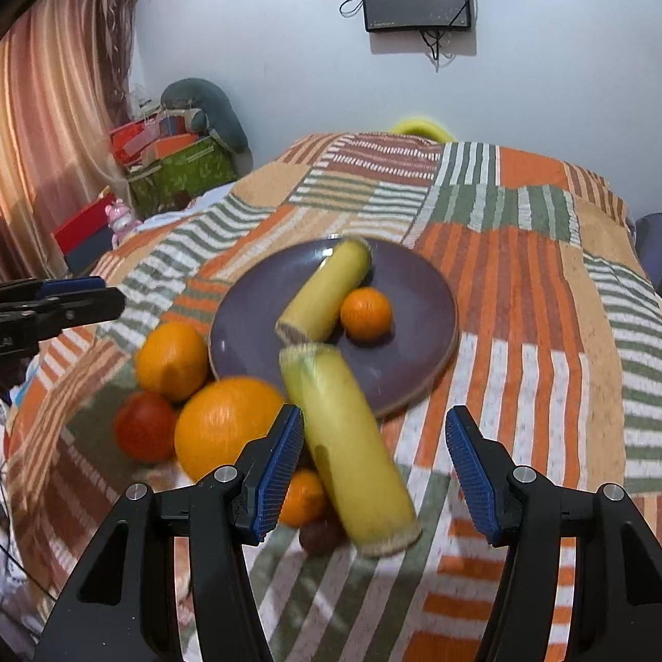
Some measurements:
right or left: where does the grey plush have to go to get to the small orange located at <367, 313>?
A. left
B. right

B. right

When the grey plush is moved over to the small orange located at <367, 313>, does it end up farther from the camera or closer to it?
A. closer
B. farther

A. closer

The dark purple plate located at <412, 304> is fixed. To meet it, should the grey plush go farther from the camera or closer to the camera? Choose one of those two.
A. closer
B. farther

A. closer

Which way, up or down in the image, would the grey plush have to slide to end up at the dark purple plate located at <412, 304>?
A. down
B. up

A. down

